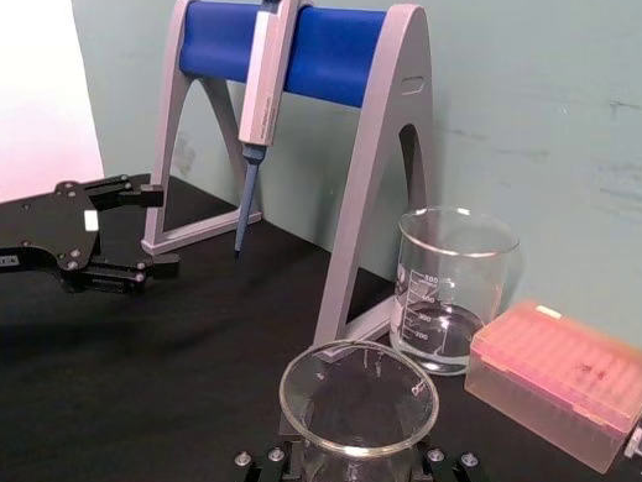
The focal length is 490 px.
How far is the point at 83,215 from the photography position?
1.143 feet

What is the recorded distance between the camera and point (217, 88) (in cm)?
56.6

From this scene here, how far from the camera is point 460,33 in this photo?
0.406 metres

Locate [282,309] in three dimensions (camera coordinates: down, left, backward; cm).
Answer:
(6.8, 3.8, -48.0)

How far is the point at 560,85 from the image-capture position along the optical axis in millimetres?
361

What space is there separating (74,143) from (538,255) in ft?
3.077

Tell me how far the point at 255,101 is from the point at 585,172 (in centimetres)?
26.4

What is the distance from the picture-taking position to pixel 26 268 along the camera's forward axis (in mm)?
332

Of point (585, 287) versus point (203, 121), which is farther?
point (203, 121)

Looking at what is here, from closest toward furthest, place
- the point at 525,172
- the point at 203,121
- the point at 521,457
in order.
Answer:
the point at 521,457, the point at 525,172, the point at 203,121

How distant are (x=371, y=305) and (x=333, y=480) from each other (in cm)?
36.2

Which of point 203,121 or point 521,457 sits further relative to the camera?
point 203,121

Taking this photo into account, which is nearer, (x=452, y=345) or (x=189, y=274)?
(x=452, y=345)

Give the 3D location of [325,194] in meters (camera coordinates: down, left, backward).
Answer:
(-0.055, -0.006, -0.581)

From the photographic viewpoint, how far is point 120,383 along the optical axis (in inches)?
14.90

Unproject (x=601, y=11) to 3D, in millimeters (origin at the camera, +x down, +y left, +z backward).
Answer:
(-155, -189, -329)

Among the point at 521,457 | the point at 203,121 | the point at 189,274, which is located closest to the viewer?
the point at 521,457

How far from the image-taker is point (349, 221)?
0.374 metres

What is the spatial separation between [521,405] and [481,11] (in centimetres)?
30.6

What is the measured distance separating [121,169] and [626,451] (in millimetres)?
950

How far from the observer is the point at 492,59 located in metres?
0.392

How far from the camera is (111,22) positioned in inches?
32.89

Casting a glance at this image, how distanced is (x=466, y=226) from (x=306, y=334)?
0.566 ft
